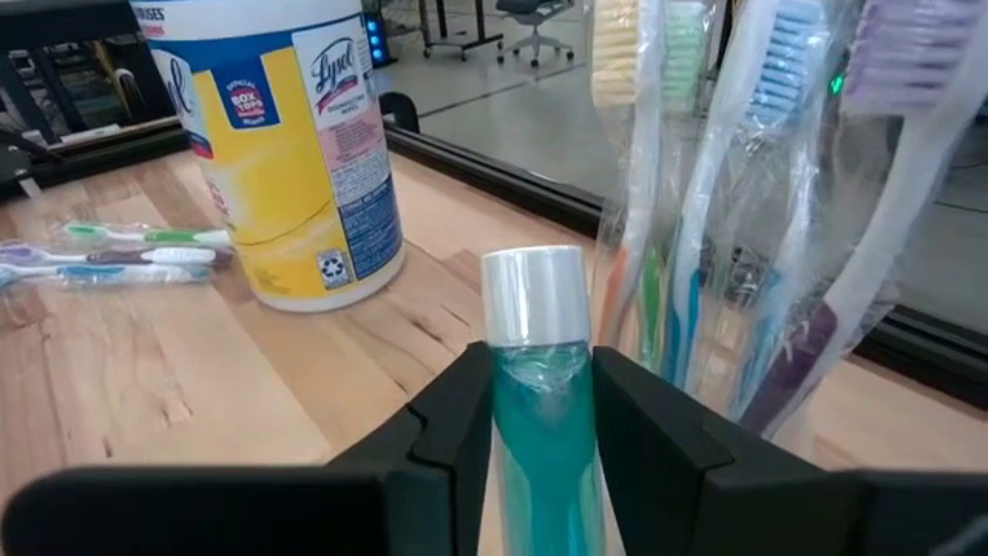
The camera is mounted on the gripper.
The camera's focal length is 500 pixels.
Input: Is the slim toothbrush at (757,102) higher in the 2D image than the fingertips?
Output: Yes.
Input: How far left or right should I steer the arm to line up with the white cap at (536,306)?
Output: 0.2 cm to the left.
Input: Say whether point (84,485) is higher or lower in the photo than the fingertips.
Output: Lower.
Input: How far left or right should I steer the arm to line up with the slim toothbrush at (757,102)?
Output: 4.9 cm to the right.
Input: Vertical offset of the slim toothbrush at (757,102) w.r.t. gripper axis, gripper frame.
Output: 5.4 cm up.
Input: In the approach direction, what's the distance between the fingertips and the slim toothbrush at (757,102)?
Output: Roughly 2.4 cm.
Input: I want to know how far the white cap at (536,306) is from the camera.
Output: Roughly 10.1 cm.
